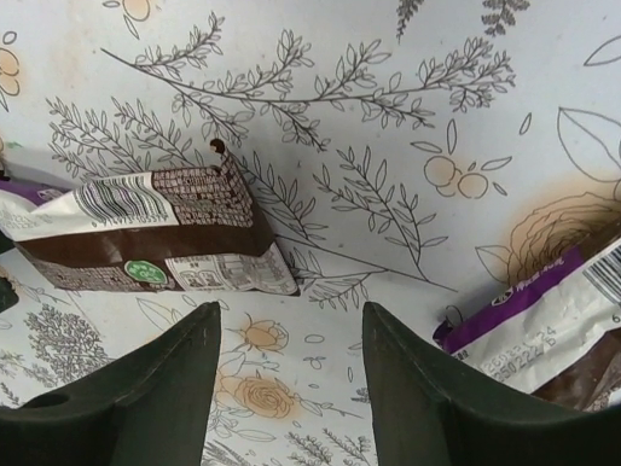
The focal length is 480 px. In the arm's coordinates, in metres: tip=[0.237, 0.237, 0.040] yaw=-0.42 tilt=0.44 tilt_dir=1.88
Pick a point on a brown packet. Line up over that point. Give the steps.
Brown packet: pixel (179, 229)
Going straight down, the gripper lands at: (313, 268)
Offset right in the image: about -0.040 m
Offset up in the image: about 0.019 m
Image right, in the arm's axes = (cos(yaw), sin(yaw)) = (cos(-0.42), sin(-0.42)) = (0.913, -0.408)
Image up, in the arm's axes = (-sin(yaw), cos(yaw)) = (0.408, 0.913)
Move = offset right * image right + offset up * image up = -0.040 * (0.913, -0.408) + 0.019 * (0.408, 0.913) = (-0.029, 0.034) m
New position = tip + move = (0.237, 0.237) + (-0.029, 0.034) = (0.208, 0.271) m
Distance to move = sqrt((-0.029)^2 + 0.034^2) = 0.045 m
Already lined up (within 0.02 m)? 0.045 >= 0.02, so no
